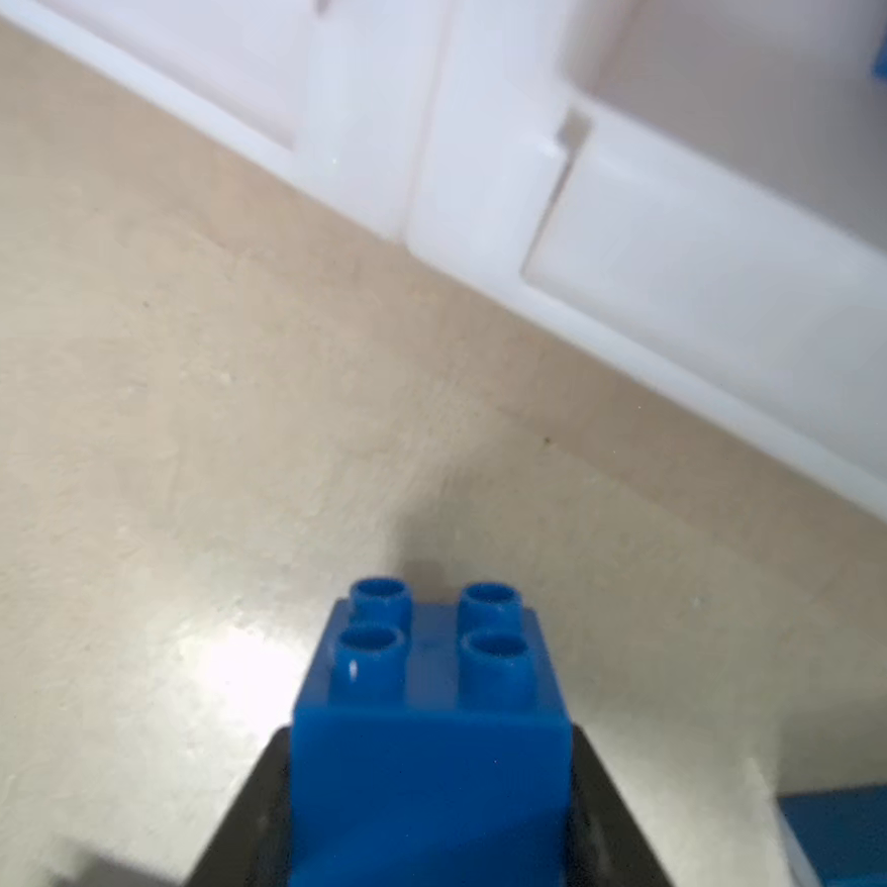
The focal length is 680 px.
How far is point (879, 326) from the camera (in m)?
0.070
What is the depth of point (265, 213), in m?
0.127
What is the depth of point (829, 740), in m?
0.117
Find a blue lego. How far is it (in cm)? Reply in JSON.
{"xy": [433, 728], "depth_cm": 8.1}
